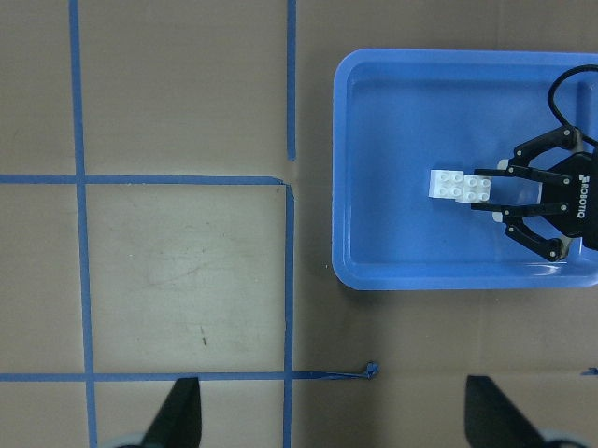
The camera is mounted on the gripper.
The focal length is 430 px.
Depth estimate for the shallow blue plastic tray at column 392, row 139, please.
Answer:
Maybe 0.506 meters.
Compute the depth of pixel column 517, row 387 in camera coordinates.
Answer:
Roughly 0.552 meters.
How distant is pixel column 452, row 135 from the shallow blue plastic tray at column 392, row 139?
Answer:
Best guess: 0.071 meters.
